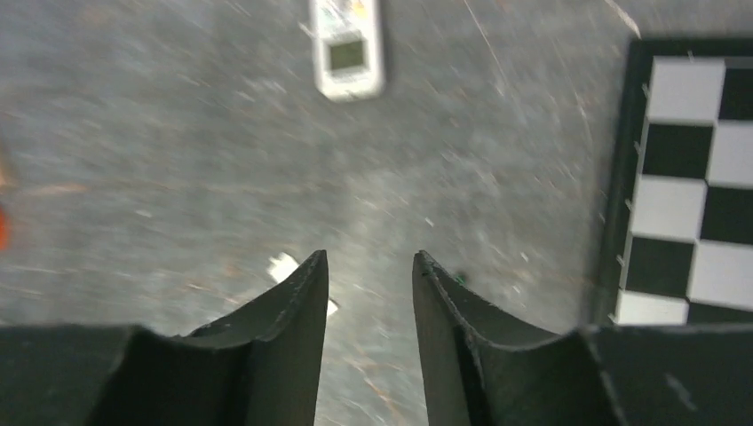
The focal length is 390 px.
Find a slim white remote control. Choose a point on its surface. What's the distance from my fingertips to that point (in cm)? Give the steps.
Where the fingertips would meet: at (370, 257), depth: about 15.0 cm
Slim white remote control: at (349, 53), depth: about 29.1 cm
Forward = object depth - fingertip depth = 29.1 - 15.0 = 14.1 cm
Right of the fingertips: about -1.8 cm
Down from the fingertips: about -13.9 cm
Distance = sqrt(forward^2 + right^2 + down^2) = sqrt(14.1^2 + (-1.8)^2 + (-13.9)^2) = 19.9 cm
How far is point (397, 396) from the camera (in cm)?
30.5
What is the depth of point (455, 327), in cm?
7.7
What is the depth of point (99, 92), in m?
0.385
